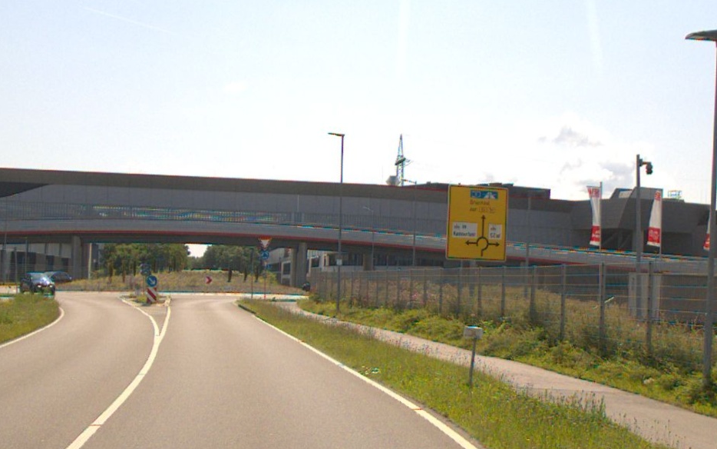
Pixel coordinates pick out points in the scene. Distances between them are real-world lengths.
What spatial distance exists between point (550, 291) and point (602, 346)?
366 cm

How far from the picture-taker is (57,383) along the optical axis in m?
18.2

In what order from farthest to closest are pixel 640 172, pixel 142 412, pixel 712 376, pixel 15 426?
pixel 640 172 → pixel 712 376 → pixel 142 412 → pixel 15 426

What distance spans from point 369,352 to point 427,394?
8040mm

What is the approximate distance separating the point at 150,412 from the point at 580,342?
1384cm

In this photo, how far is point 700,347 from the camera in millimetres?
20507

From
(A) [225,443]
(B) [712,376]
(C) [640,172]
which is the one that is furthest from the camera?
(C) [640,172]

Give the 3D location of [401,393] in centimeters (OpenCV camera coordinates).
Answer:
(60, 221, 1706)

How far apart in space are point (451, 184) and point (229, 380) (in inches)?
884

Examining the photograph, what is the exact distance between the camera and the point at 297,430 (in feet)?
41.4

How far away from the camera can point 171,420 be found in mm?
13402

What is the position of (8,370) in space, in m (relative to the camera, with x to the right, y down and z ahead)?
(-5.99, 2.37, 21.03)

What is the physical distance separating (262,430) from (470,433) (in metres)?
2.12

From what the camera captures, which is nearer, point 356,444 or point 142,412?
point 356,444

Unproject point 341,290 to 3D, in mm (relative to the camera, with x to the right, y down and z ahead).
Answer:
(-879, 3180, 62933)

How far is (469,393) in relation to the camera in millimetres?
15884

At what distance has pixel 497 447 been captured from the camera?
11501mm

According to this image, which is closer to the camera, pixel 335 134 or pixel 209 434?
pixel 209 434

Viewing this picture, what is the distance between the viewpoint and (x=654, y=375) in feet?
65.0

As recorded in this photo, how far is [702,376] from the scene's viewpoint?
1845 centimetres

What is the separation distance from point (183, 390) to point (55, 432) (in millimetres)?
4749

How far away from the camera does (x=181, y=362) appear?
76.2 feet

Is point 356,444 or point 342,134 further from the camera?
point 342,134
